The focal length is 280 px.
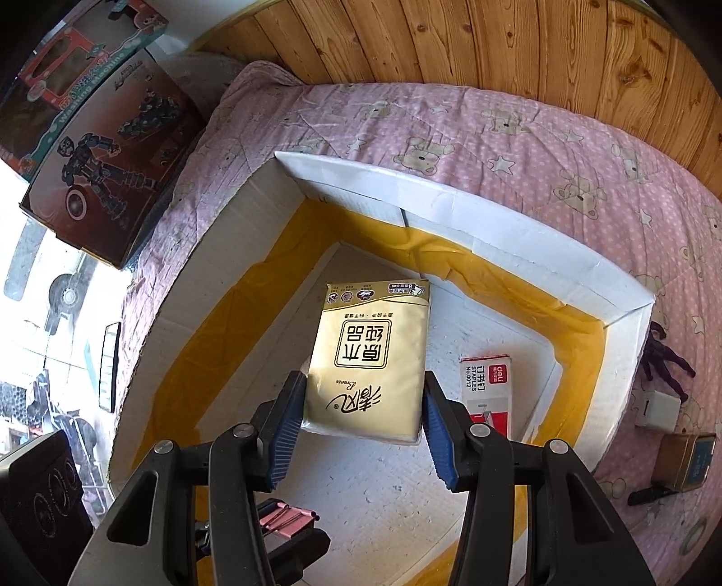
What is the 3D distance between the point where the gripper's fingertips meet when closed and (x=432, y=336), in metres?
0.095

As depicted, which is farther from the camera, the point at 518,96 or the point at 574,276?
the point at 518,96

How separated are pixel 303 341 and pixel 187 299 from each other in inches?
4.39

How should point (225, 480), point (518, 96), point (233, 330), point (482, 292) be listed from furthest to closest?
point (518, 96), point (233, 330), point (482, 292), point (225, 480)

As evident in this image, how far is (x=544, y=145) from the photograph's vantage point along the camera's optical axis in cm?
22.8

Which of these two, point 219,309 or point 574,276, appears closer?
point 574,276

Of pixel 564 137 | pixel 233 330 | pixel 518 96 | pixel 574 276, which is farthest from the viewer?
pixel 518 96

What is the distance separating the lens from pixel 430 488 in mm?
169

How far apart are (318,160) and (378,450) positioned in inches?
7.93

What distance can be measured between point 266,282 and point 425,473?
0.190 m

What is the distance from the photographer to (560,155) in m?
0.218

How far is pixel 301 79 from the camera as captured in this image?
0.415m

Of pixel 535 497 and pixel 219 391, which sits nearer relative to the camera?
pixel 535 497

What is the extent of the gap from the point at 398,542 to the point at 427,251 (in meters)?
0.221

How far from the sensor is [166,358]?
154mm

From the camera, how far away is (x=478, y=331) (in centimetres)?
19.7

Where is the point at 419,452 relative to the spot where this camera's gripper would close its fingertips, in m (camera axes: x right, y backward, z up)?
(0.043, -0.052, -0.072)

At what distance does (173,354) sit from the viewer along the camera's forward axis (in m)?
0.158

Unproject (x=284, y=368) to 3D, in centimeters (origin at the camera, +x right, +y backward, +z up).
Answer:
(-6.8, -23.9, -5.6)

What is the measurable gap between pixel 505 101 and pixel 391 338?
1.233ft

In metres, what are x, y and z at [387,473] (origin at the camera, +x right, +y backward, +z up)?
(0.021, -0.183, -0.128)

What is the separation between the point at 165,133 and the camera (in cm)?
44.7

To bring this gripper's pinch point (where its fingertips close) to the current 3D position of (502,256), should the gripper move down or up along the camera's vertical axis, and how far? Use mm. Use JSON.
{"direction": "up", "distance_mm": 60}

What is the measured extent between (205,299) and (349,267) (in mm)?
127

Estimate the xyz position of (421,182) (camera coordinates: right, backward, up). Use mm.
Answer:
(26, -111, 54)

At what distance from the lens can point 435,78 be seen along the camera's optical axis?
31.5 cm

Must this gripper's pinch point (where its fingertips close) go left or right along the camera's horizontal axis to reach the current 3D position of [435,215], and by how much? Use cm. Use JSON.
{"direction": "right", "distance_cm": 3.5}
